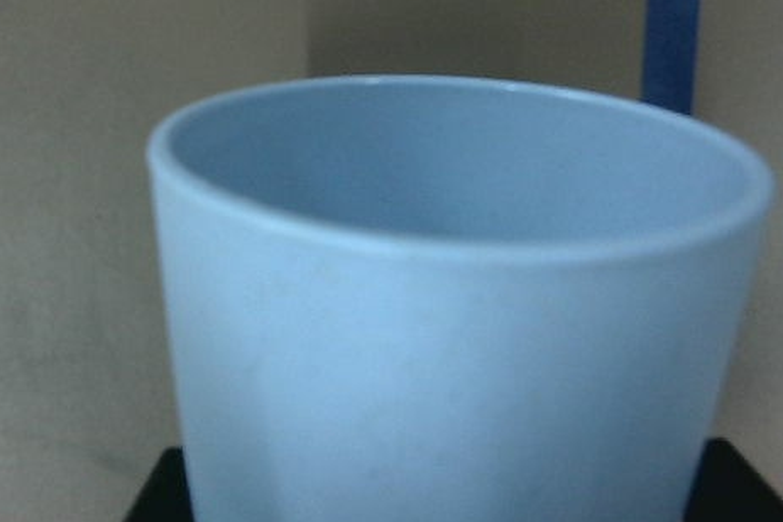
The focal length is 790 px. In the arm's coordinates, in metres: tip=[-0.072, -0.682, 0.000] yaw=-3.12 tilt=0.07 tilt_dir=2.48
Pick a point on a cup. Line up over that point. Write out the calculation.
Cup: pixel (455, 294)
Spot straight below the gripper: (440, 460)
Gap right in the image ~ -0.005 m
Gap up in the image ~ 0.054 m
Image right, in the arm's axes = (cos(yaw), sin(yaw)) = (cos(-3.12), sin(-3.12)) = (-1.000, -0.022)
Image up, in the arm's axes = (-sin(yaw), cos(yaw)) = (0.022, -1.000)
Move = gap right * image right + gap up * image up = -0.005 * (-1.000, -0.022) + 0.054 * (0.022, -1.000) = (0.006, -0.054) m
New position = tip + move = (-0.072, -0.682) + (0.006, -0.054) = (-0.066, -0.736) m
Distance to move = sqrt(0.006**2 + (-0.054)**2) = 0.054 m
Lined up to begin with (within 0.02 m)? 0.054 >= 0.02, so no
